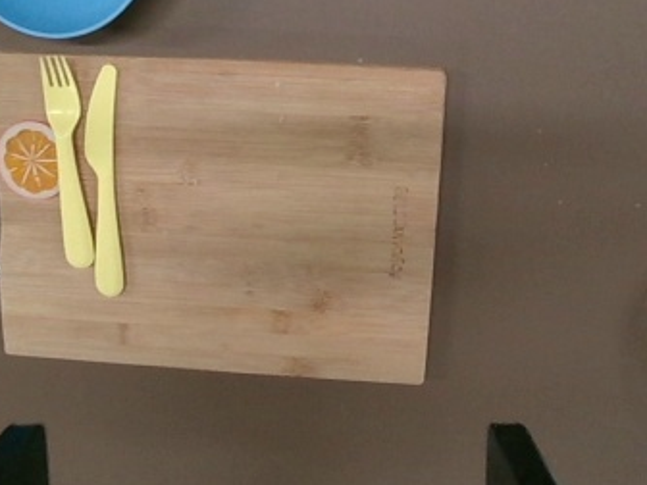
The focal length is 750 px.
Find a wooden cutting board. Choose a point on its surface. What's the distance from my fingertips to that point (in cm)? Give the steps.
Where the fingertips would meet: at (269, 440), depth ~ 16.4 cm
Wooden cutting board: at (278, 183), depth ~ 53.6 cm
Forward = object depth - fingertip depth = 53.6 - 16.4 = 37.2 cm
Right of the fingertips ~ -1.7 cm
Down from the fingertips ~ -4.4 cm
Total distance = sqrt(forward**2 + right**2 + down**2) = sqrt(37.2**2 + (-1.7)**2 + (-4.4)**2) = 37.5 cm
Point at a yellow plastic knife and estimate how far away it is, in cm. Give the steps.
Location: (99, 139)
Edges: (99, 72), (108, 295)
Span in pixels = sqrt((108 - 99)**2 + (295 - 72)**2) = 223 px
Real span ~ 16.8 cm
Depth = focal length * real span / span in pixels = 750 * 16.8 / 223 = 56.5 cm
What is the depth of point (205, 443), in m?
0.603
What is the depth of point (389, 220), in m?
0.535
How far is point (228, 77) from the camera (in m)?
0.522
